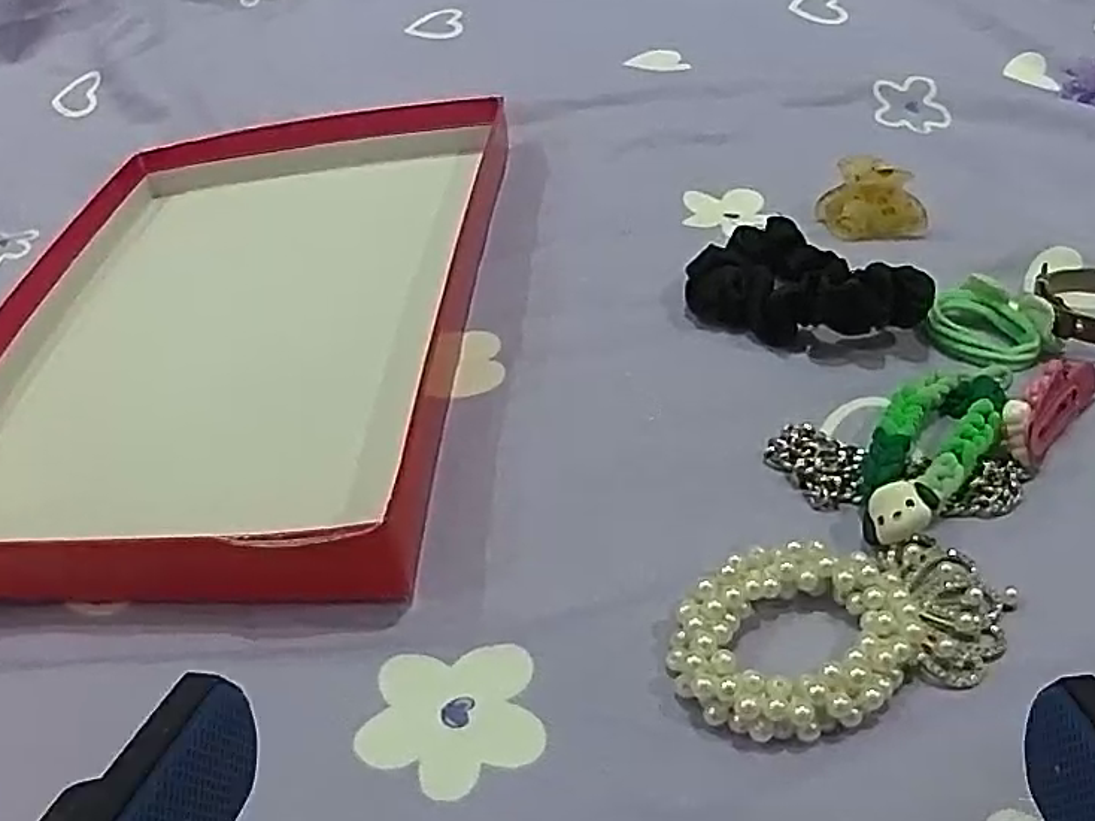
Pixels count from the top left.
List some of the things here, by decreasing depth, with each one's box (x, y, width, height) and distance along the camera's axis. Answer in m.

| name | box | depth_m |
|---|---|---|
| yellow hair claw clip | [815, 155, 113, 85] | 0.367 |
| green hair tie | [923, 275, 133, 98] | 0.334 |
| black scrunchie | [685, 215, 250, 134] | 0.323 |
| green hair tie | [861, 373, 144, 127] | 0.281 |
| colorful beaded bracelet | [861, 373, 146, 173] | 0.238 |
| pearl hair tie | [665, 537, 352, 206] | 0.221 |

